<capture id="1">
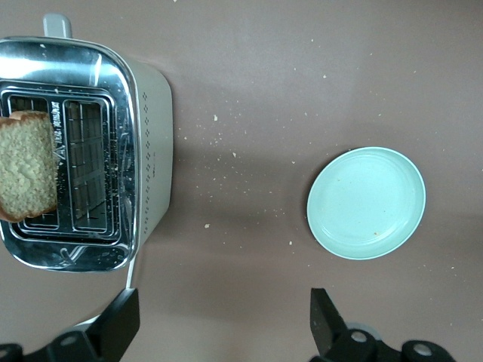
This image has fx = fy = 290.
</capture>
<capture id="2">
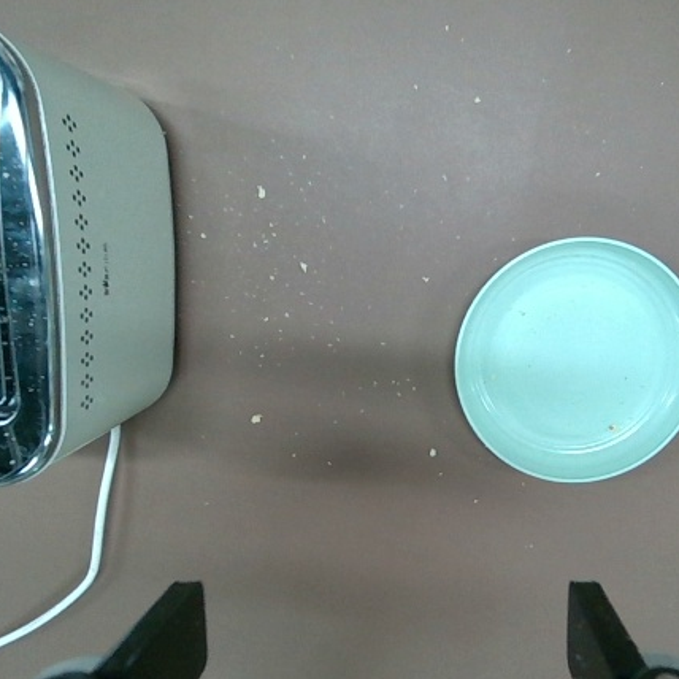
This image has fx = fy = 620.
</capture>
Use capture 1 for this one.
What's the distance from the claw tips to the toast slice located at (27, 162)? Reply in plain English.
The gap is 251 millimetres.

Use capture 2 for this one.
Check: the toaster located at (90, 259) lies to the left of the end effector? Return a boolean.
True

